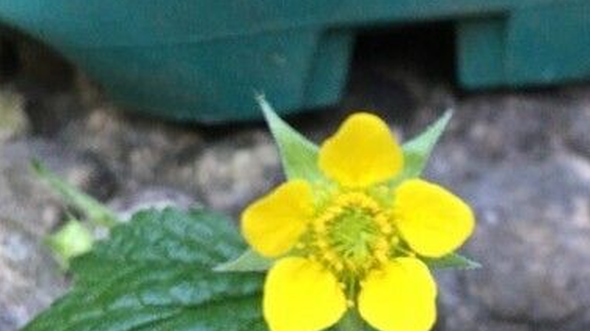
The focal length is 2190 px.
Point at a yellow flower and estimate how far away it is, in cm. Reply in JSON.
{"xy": [353, 239], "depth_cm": 13.5}
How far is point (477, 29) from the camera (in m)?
0.17
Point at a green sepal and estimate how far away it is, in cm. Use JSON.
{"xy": [292, 146], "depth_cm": 13.6}
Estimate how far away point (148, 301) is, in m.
0.14
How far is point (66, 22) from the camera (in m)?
0.16
